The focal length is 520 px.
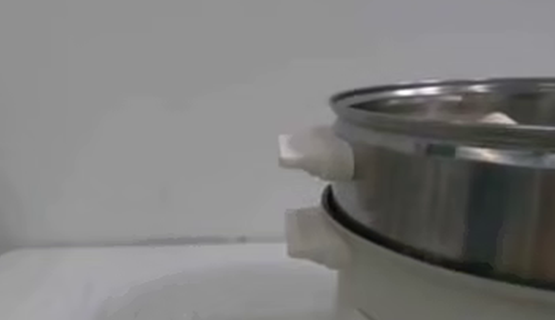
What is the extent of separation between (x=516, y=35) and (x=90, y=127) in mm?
534

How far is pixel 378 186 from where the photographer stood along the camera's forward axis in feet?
1.00

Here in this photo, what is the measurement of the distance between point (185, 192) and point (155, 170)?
0.05 meters

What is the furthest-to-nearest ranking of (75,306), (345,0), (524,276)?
(345,0), (75,306), (524,276)

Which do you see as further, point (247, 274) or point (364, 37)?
point (364, 37)

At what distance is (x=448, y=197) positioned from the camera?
0.27 m

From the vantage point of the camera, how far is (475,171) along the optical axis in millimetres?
257

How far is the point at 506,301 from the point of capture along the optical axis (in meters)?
0.26

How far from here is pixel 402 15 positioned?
2.174 ft

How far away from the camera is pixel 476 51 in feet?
2.23

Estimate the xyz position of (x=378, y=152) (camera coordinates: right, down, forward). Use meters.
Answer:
(0.055, -0.003, 0.301)

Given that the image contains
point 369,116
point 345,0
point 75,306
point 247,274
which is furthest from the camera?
point 345,0

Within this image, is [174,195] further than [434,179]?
Yes

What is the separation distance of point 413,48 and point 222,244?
342 mm

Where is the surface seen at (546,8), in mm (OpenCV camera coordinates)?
(312, -174, 675)

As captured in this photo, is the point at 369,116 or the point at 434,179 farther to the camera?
the point at 369,116

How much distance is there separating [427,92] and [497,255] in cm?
23.8

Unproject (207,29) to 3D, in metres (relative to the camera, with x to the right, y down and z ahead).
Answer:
(-0.087, -0.158, 0.646)

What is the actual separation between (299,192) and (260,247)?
91 millimetres

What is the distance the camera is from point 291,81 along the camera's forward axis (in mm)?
669

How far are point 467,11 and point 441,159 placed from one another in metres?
0.46

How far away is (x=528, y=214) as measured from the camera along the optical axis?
248 millimetres

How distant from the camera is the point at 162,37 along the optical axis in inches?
25.27
